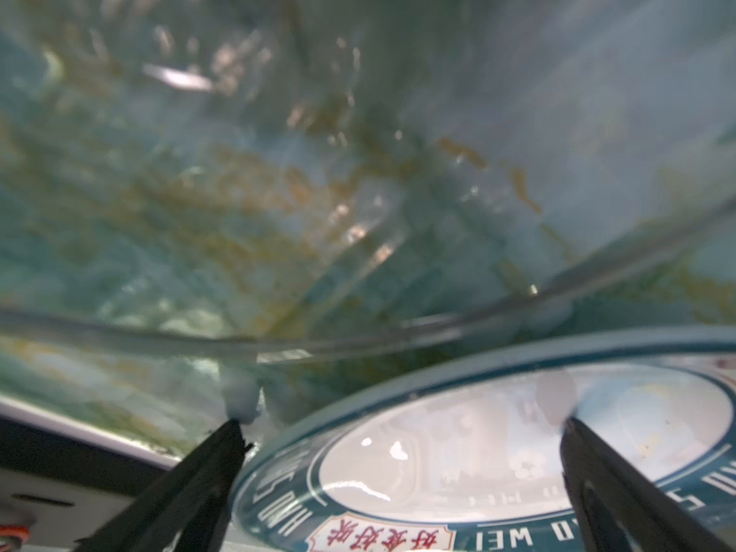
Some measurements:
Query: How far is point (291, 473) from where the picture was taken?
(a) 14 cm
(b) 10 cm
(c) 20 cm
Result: (b)
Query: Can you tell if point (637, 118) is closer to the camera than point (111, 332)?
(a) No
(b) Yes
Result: (b)
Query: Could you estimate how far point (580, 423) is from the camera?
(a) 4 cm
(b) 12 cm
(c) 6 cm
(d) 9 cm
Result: (d)
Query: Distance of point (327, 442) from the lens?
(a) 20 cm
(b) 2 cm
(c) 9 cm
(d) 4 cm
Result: (c)
